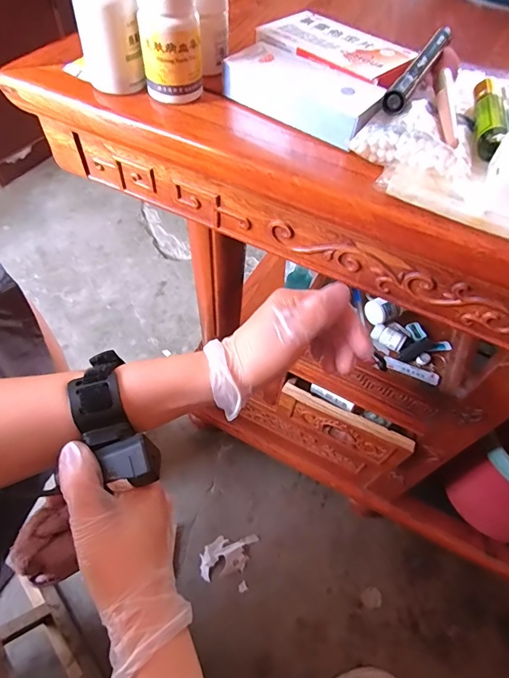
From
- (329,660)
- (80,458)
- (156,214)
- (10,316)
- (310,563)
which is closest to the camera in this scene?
(80,458)

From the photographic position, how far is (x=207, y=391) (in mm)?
313

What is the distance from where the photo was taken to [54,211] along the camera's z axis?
4.465 ft

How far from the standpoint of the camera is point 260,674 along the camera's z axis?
27.40 inches

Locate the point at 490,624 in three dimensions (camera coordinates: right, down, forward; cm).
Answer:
(46.1, 55.9, 79.7)

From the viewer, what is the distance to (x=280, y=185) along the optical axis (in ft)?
0.917

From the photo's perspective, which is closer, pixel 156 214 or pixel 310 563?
pixel 310 563

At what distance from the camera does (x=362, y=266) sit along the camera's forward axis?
32.0cm

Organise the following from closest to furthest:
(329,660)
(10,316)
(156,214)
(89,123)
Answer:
1. (89,123)
2. (10,316)
3. (329,660)
4. (156,214)

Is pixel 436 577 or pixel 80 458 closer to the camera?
pixel 80 458

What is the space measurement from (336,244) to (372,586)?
0.739 m

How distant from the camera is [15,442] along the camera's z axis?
0.985 ft

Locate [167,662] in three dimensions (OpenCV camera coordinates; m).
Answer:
(-0.052, 0.195, 0.245)

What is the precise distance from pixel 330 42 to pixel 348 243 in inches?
7.06

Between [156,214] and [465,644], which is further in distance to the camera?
[156,214]

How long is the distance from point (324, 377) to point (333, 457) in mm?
264

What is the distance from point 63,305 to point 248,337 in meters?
0.934

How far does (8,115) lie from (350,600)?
1587mm

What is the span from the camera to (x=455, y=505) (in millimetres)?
736

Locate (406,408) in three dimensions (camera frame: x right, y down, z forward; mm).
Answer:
(199, 91, 534)

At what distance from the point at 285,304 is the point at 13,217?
1333 millimetres

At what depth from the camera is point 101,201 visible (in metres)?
1.418

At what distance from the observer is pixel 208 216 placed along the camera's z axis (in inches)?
14.25
